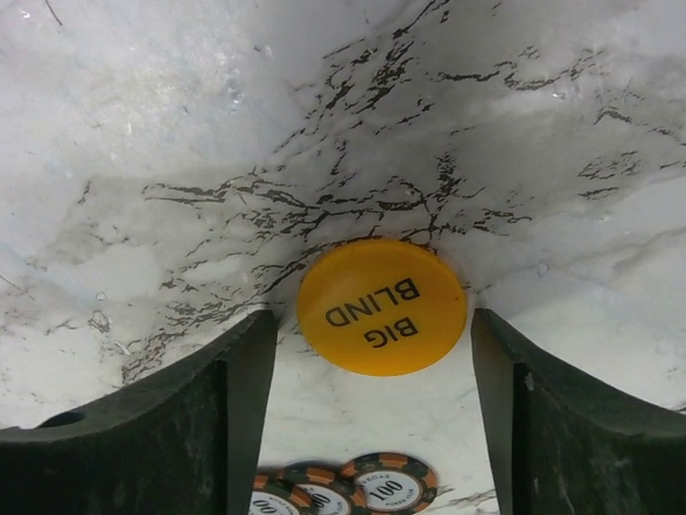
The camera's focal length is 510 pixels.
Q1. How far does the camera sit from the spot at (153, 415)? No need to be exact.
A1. The camera is 3 inches from the spot at (153, 415).

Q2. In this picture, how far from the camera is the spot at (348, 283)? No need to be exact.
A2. Approximately 6 inches.

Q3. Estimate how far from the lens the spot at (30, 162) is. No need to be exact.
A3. That's 5 inches.

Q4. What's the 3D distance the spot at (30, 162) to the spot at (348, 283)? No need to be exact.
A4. Looks like 3 inches.

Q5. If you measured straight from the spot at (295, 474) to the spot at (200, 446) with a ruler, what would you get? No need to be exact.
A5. ~4 inches

